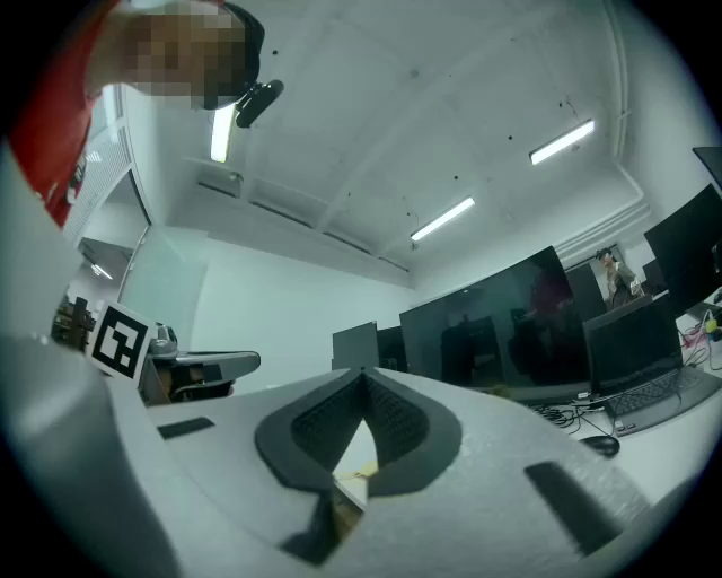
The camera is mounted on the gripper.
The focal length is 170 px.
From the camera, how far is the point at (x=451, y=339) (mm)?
approximately 535 mm
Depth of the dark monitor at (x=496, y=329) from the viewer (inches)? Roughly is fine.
approximately 16 in
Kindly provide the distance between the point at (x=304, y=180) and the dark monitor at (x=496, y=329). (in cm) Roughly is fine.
approximately 307 cm
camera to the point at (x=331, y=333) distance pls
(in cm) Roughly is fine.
approximately 258 cm
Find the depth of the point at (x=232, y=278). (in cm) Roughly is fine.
approximately 202 cm
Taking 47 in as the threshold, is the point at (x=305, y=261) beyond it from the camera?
yes
